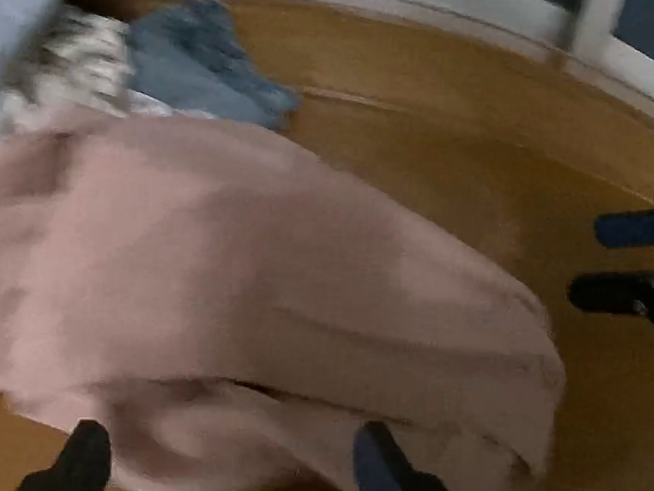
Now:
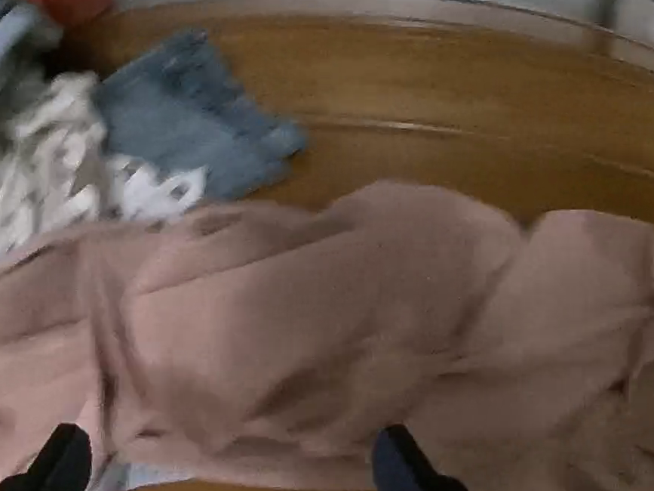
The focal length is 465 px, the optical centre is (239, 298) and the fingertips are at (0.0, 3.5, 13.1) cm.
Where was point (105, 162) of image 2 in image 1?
[127, 94]
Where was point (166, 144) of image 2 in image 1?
[178, 89]
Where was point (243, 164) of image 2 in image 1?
[244, 113]
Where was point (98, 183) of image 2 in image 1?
[122, 108]
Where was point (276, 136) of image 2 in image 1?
[273, 96]
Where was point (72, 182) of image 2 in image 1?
[102, 102]
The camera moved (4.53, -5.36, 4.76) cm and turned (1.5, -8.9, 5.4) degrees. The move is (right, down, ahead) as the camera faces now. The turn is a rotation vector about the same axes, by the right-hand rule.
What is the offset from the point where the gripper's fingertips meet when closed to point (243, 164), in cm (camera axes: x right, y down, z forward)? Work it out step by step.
Match in image 1: (244, 113)
Lens distortion: small
With the camera's turn undone = (244, 113) rotated by (-1.5, 8.9, -5.4) degrees = (299, 122)
Shift in x = 299 - 243 = 56 px
Pixels from centre = 299 - 239 = 60 px
Depth = (focal length · move right - pixels from centre · move ahead) / shift = (465 · 4.53 - 60 · 4.76) / 56 = (2106.45 - 285.6) / 56 = 1820.85 / 56 = 32.5 cm
Right of the camera ≈ 0.2 cm
Down from the camera ≈ -9.7 cm
From the fingertips = (right, down, depth) - fingertips = (0.2, -9.7, 32.5) - (0.0, 3.5, 13.1) = (0.2, -13.2, 19.4) cm
If I closed now, would that point be between the fingertips? no
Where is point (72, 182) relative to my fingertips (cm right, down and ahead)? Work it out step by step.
Match in image 1: (102, 102)
Lens distortion: noticeable, but triangulation still works here
With the camera's turn undone = (102, 102) rotated by (-1.5, 8.9, -5.4) degrees = (162, 133)
Shift in x = 162 - 72 = 90 px
Pixels from centre = 162 - 239 = -77 px
Depth = (focal length · move right - pixels from centre · move ahead) / shift = (465 · 4.53 - (-77) · 4.76) / 90 = (2106.45 - (-366.52)) / 90 = 2472.97 / 90 = 27.5 cm
Right of the camera ≈ -10.7 cm
Down from the camera ≈ -7.4 cm
From the fingertips = (right, down, depth) - fingertips = (-10.7, -7.4, 27.5) - (0.0, 3.5, 13.1) = (-10.7, -10.9, 14.4) cm
If I closed now, would that point be between the fingertips? no
